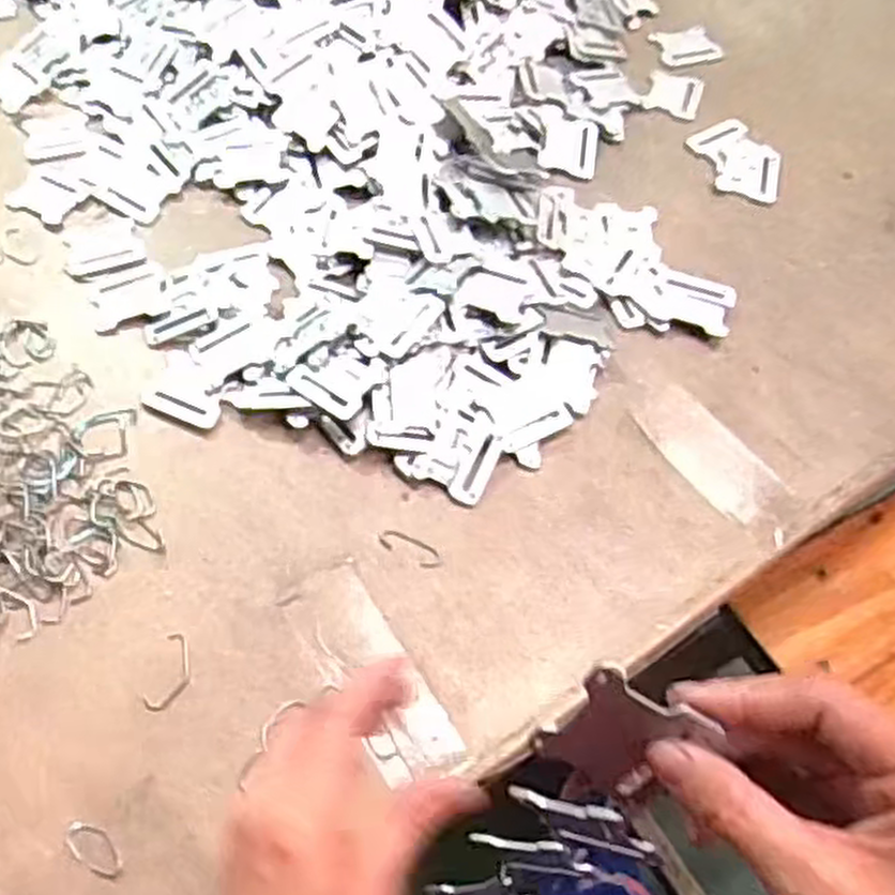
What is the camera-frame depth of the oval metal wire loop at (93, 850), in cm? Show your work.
Edges: (65, 830), (123, 871)
Physical size parallel to the image plane ≈ 3.5 cm
Size in the image = √((123 − 65)² + (871 − 830)²) = 71 px
Focal length ≈ 850 px
Depth = focal length × physical size / size in the image = 850 × 3.5 / 71 = 41.9 cm
